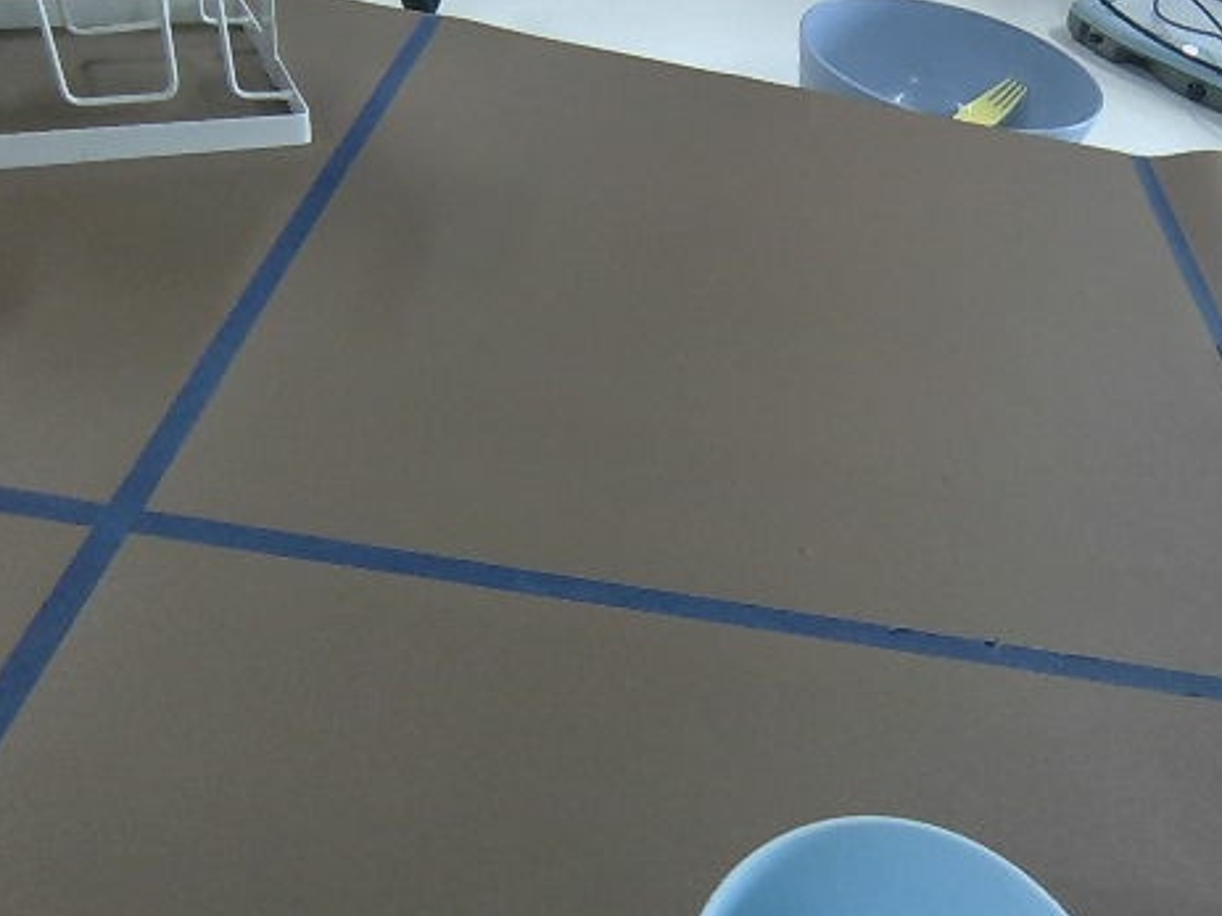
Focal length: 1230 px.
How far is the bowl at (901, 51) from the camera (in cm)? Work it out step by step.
Real span ≈ 19.5 cm
Edges: (801, 32), (1099, 91)
Span in the image = √((1099 - 801)² + (91 - 32)²) = 304 px
Distance = focal length × real span / span in the image = 1230 × 19.5 / 304 = 78.9 cm
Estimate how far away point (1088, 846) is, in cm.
33.7
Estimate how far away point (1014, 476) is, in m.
0.455
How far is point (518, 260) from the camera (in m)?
0.501
